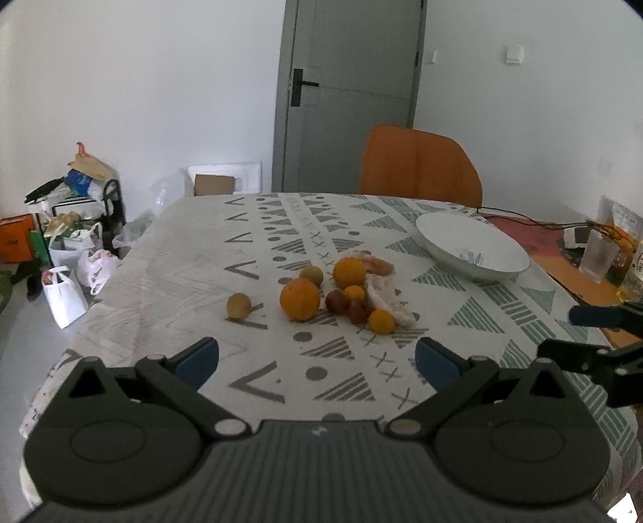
### what depth is the lone brown fruit at (x=238, y=305) at
about 0.287m

### What depth would a depth sensor at the camera report for the patterned tablecloth at (x=281, y=225)?
about 0.485m

### Between the orange chair at (x=418, y=169) and the white bowl at (x=498, y=261), what's closest to the camera?
the white bowl

### What's the front-to-back distance from the point at (x=292, y=314) to the point at (x=353, y=156), relative to the camera?
about 1.499m

